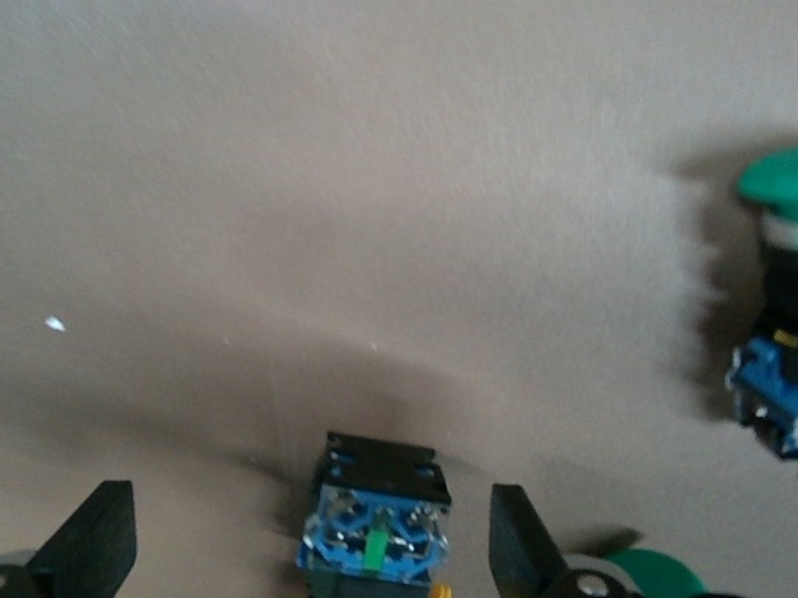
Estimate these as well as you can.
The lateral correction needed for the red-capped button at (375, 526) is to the right.
